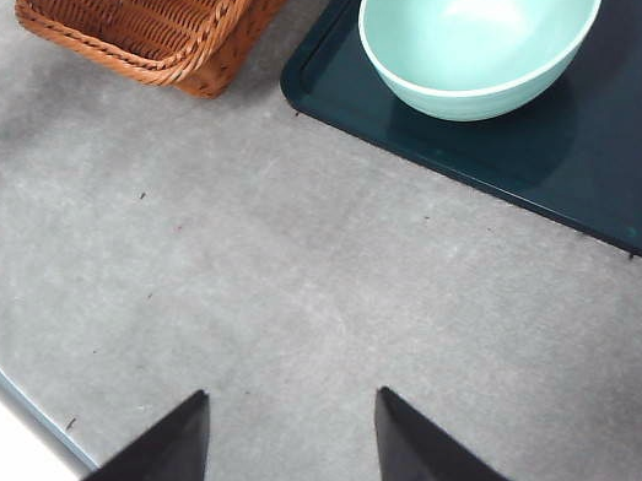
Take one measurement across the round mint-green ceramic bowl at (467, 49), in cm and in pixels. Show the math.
True size ≈ 9.9 cm
Edge pixels: (366, 51), (576, 51)
Apparent size = 576 - 366 = 210 px
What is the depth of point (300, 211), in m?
0.345
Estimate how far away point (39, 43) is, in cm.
48.2
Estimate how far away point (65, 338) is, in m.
0.366
